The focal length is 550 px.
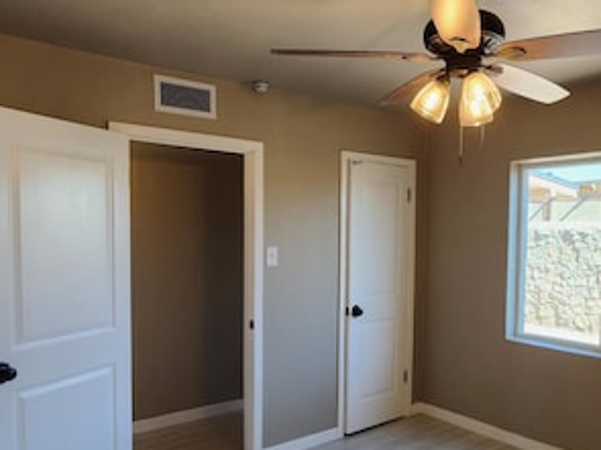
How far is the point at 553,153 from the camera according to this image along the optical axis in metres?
3.35

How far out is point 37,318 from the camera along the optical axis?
2.62 m

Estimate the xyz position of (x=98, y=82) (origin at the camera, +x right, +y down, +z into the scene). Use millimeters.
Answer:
(-999, -719, 3131)

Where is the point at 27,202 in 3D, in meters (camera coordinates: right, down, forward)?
(-1.13, -0.08, 2.60)

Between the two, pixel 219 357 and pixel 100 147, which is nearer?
pixel 100 147

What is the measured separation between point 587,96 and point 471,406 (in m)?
2.30

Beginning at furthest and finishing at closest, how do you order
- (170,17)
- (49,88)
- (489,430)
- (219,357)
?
(219,357) > (489,430) > (49,88) > (170,17)

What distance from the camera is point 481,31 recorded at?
1.80 meters

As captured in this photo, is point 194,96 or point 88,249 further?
point 194,96

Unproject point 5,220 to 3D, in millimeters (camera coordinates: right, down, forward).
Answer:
(-1180, -2, 2518)

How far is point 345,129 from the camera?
12.8 feet

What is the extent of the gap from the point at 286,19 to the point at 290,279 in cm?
174

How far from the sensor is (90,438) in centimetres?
285

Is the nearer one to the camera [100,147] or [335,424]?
[100,147]

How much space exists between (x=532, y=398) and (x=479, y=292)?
828mm

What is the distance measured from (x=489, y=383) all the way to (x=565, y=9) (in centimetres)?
259

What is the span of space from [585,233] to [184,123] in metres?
2.53

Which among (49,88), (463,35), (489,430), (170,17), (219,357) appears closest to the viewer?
(463,35)

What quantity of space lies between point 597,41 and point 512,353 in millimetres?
2506

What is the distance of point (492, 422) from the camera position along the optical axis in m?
3.72

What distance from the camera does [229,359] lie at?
4.68m

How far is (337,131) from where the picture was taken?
388cm

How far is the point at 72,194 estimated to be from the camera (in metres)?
2.78
